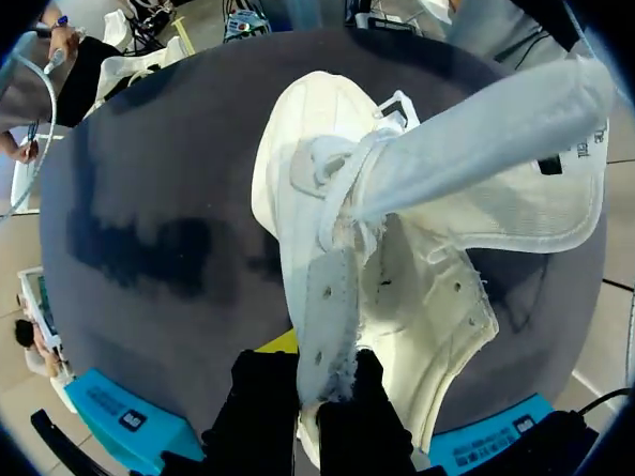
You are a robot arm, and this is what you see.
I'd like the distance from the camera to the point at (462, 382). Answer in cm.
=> That's 23.5 centimeters.
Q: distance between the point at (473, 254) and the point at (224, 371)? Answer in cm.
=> I get 35.9 centimeters.
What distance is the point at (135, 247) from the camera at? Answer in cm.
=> Its depth is about 25.4 centimeters.
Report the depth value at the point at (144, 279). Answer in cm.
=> It's 25.7 centimeters away.
